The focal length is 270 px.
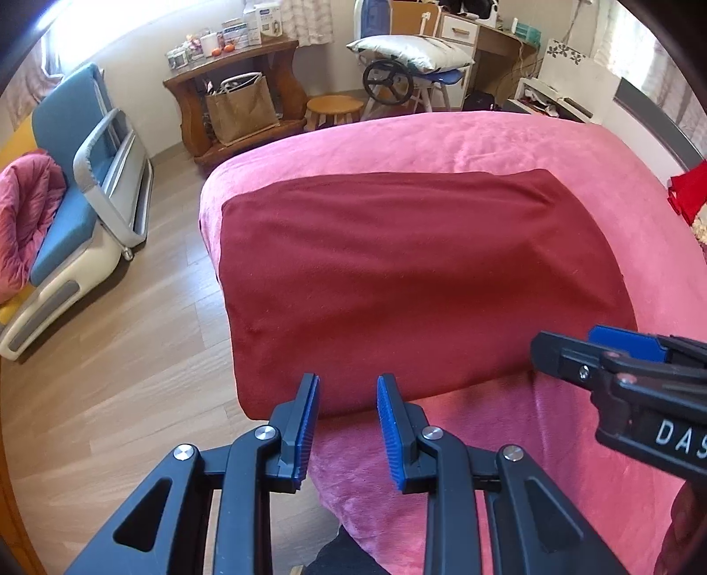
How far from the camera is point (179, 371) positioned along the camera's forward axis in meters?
0.686

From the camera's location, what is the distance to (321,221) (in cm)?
23.6

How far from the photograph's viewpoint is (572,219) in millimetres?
239

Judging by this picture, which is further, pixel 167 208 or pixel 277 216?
pixel 167 208

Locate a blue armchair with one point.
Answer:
[67, 195]

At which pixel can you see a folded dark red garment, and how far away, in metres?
(419, 274), 0.207 metres

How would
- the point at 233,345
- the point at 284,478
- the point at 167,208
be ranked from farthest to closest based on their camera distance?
the point at 167,208 → the point at 233,345 → the point at 284,478

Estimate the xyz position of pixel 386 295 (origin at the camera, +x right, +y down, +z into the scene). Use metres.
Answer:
(0.027, -0.007, 0.202)

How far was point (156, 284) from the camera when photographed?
82.8cm

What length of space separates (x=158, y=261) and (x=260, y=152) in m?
0.826

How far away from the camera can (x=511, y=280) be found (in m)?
0.204

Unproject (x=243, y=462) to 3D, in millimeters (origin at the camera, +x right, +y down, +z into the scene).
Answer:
(-29, 42, 60)

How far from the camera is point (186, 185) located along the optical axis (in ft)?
3.724

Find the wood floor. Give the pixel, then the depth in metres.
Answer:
[133,331], 0.735 metres

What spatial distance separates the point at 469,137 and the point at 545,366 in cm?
42.1

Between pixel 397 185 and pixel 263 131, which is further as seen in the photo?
pixel 263 131

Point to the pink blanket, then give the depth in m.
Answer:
[441, 137], 0.353 m

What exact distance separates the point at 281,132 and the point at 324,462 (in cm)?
146.8

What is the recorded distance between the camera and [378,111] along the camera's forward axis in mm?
1101

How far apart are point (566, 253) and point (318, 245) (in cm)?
24.8

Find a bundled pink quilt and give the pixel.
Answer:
(23, 230)

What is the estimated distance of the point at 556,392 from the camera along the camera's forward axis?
181 mm
